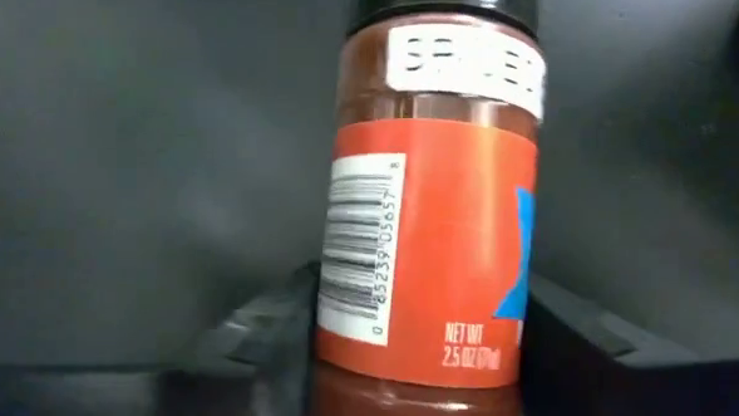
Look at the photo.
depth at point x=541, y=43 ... 12.0 cm.
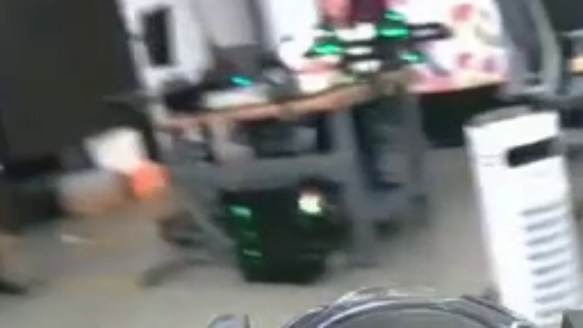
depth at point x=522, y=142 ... 137.7 cm.
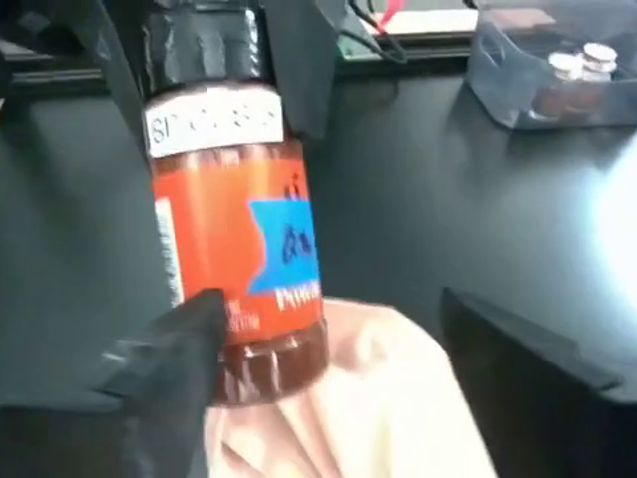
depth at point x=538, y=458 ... 7.3 cm.
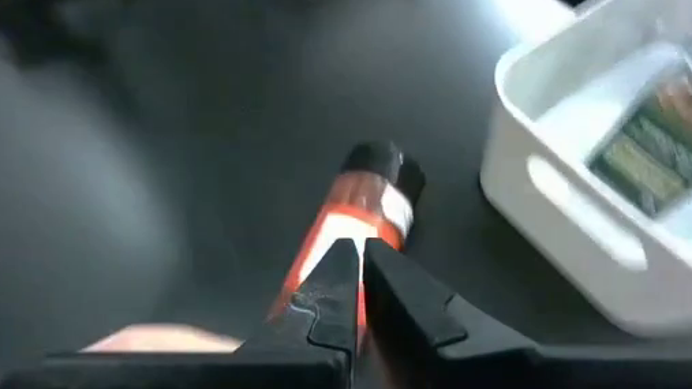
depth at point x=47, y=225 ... 26.5 cm.
